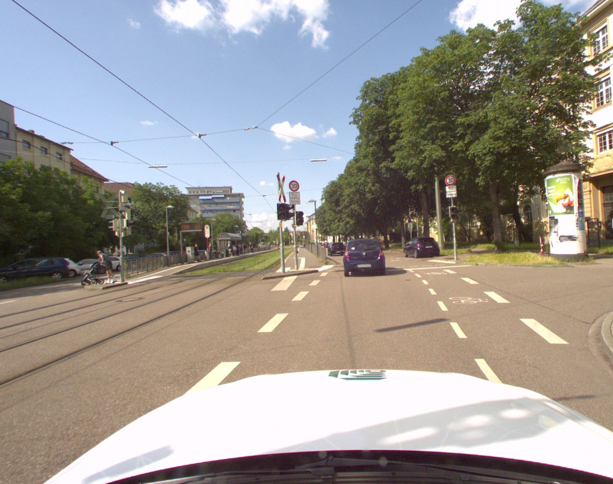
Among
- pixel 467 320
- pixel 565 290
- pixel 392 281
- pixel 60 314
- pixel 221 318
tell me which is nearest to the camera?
pixel 467 320

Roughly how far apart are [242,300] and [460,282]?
668 centimetres

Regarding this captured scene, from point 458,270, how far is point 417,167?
7.95 m

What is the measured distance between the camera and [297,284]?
41.0ft

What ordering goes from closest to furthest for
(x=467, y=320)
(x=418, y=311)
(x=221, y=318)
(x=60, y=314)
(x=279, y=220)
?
(x=467, y=320) < (x=418, y=311) < (x=221, y=318) < (x=60, y=314) < (x=279, y=220)

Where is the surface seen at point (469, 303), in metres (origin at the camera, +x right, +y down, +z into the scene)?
(3.68, 1.37, 7.48)

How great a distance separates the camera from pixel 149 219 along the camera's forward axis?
6101cm

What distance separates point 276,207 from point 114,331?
1260 cm

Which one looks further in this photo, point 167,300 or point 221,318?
point 167,300

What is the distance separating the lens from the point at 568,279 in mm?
9826

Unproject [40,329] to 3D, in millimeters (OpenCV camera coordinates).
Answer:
(-5173, 1695, 7769)

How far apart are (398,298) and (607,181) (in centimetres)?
2707

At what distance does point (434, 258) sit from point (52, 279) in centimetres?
2544

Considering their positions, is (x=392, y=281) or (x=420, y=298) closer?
(x=420, y=298)

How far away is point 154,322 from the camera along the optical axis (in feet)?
25.1

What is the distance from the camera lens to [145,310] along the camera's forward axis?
9.33 m

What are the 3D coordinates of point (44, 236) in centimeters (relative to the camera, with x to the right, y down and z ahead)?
(-1988, -47, 3011)

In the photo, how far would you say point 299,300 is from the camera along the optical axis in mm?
9165

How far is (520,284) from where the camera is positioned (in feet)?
31.4

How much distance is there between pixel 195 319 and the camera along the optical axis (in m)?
7.46

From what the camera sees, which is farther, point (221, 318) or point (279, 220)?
point (279, 220)

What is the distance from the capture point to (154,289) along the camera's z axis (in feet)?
48.2

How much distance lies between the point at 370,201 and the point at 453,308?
1284 inches
